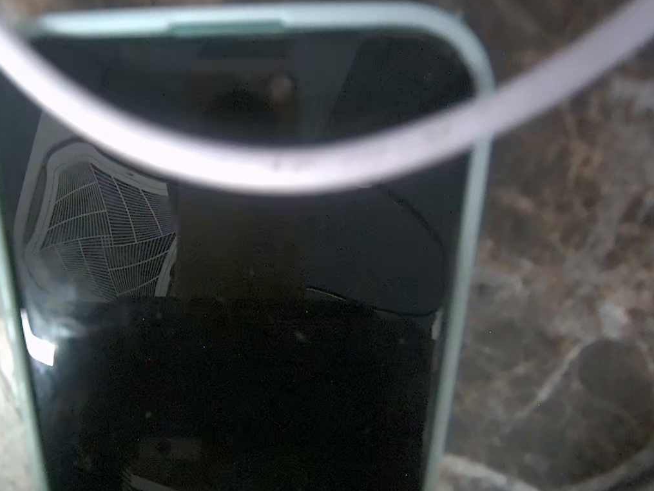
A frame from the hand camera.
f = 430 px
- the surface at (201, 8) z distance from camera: 7 centimetres
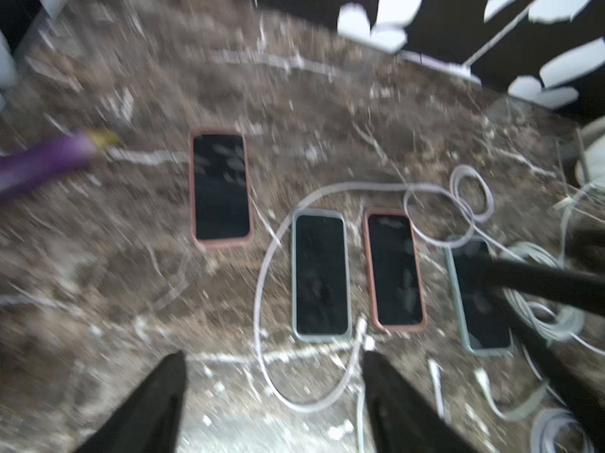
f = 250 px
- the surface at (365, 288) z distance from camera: 36 centimetres
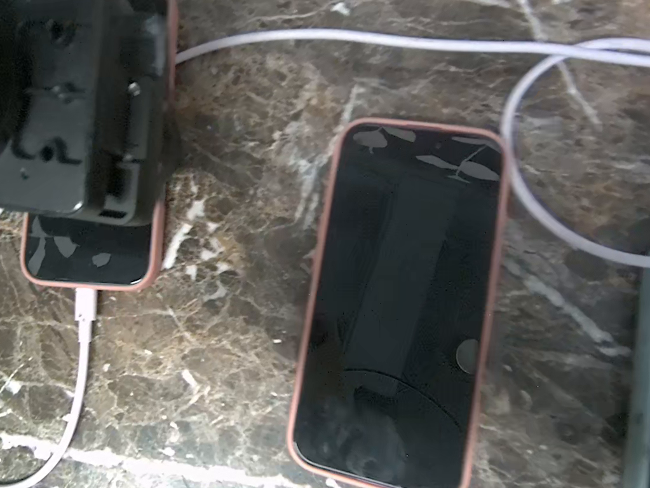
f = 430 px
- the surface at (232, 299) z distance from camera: 20 centimetres
